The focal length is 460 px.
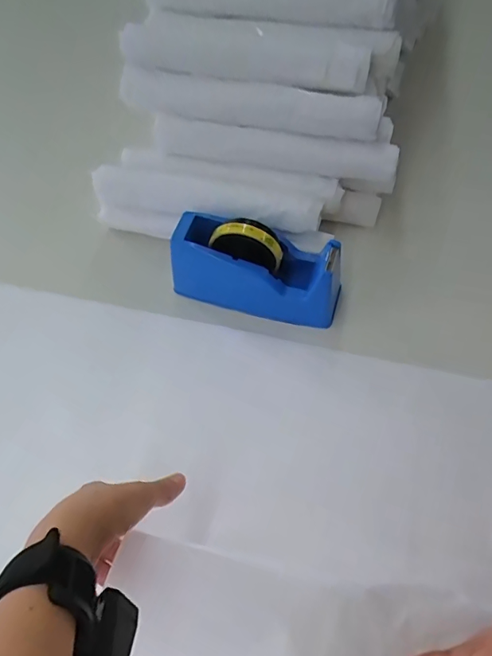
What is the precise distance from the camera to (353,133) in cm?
49.2

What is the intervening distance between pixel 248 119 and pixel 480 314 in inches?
13.59

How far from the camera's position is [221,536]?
42.1 cm

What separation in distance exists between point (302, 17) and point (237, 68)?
8.6 cm

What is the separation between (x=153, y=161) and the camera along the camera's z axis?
0.564 m

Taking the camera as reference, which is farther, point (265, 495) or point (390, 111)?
point (390, 111)

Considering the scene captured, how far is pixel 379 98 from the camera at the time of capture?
0.480m

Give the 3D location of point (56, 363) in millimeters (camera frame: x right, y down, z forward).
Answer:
(-223, 42, 546)

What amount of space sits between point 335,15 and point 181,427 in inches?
18.02

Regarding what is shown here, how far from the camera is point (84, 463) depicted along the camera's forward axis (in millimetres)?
507

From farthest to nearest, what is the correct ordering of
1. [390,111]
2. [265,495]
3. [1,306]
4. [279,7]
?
[390,111], [1,306], [279,7], [265,495]

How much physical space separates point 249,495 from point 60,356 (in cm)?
27.3

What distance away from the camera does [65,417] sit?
1.728 ft

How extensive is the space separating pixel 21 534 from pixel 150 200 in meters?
0.400

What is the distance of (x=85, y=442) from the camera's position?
0.516 m

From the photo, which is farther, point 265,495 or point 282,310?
point 282,310

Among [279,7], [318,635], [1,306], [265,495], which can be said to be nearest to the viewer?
[318,635]

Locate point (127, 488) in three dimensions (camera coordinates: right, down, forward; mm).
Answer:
(-85, 116, 335)

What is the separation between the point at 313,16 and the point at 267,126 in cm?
11.6

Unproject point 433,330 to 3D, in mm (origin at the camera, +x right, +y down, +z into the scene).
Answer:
(217, 3, 539)

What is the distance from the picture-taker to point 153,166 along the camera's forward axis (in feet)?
1.854

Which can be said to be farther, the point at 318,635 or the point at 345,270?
the point at 345,270

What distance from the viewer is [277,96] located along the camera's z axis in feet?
1.657
